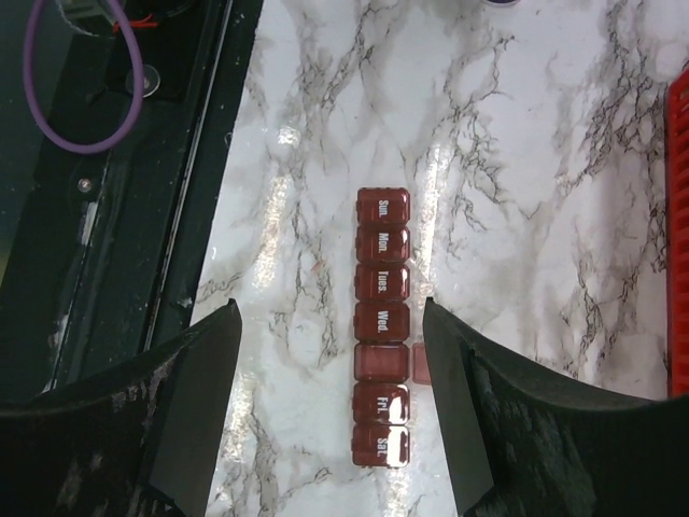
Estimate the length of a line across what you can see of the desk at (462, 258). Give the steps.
Physical size ≈ 35.9 cm
Edge pixels: (206, 258), (663, 258)
Apparent size = 663 - 206 = 457 px
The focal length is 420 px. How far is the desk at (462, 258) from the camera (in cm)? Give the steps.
Distance from the camera = focal length · physical size / apparent size = 420 · 35.9 / 457 = 33.0 cm
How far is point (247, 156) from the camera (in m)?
0.351
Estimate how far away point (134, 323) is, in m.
0.335
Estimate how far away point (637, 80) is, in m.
0.346
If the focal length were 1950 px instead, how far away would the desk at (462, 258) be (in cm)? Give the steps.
Distance from the camera = focal length · physical size / apparent size = 1950 · 35.9 / 457 = 153.2 cm
